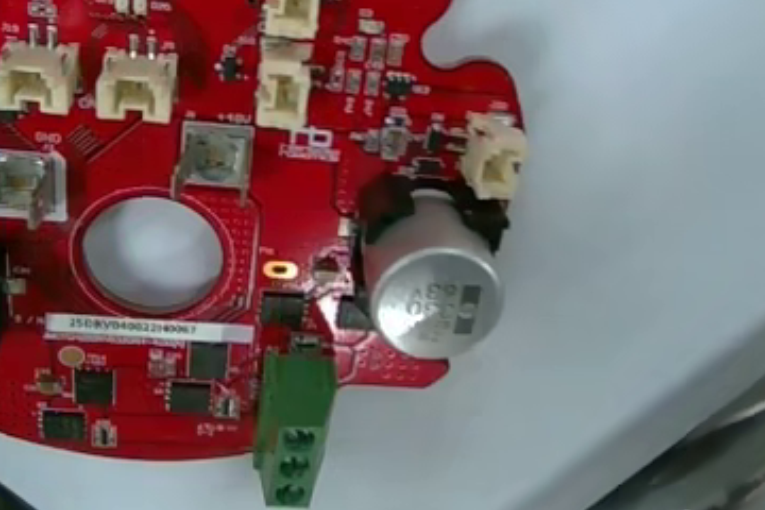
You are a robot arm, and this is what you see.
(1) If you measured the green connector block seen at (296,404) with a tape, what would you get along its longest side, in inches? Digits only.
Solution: 0.8
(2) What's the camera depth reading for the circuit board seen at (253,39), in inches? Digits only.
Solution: 3.8
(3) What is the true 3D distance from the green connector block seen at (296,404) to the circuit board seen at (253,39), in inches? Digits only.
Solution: 1.9
